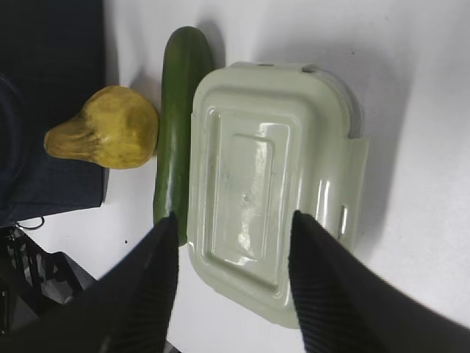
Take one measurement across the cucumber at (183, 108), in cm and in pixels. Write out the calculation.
Actual size ≈ 13.8 cm
Edges: (172, 211), (192, 27)
Size in the image = √((192 - 172)² + (211 - 27)²) = 185 px
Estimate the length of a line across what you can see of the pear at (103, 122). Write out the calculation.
Actual size ≈ 6.6 cm
Edges: (96, 163), (111, 86)
Size in the image = √((111 - 96)² + (163 - 86)²) = 78 px
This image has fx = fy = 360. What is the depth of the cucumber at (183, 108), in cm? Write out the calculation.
Distance from the camera = focal length · actual size / size in the image = 360 · 13.8 / 185 = 26.9 cm
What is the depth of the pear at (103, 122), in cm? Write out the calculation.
Distance from the camera = focal length · actual size / size in the image = 360 · 6.6 / 78 = 30.5 cm
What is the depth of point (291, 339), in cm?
27.4
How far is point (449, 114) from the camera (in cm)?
19.1
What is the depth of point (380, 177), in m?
0.22
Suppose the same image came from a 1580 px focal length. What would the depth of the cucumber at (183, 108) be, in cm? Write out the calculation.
Distance from the camera = focal length · actual size / size in the image = 1580 · 13.8 / 185 = 117.9 cm
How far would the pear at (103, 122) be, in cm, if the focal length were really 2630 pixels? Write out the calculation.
Distance from the camera = focal length · actual size / size in the image = 2630 · 6.6 / 78 = 222.5 cm
